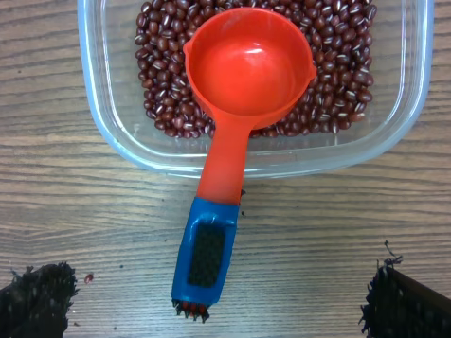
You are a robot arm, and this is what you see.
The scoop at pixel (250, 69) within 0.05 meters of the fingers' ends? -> no
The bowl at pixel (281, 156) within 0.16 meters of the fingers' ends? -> yes
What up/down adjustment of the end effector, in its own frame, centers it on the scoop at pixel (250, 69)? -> up 0.051 meters
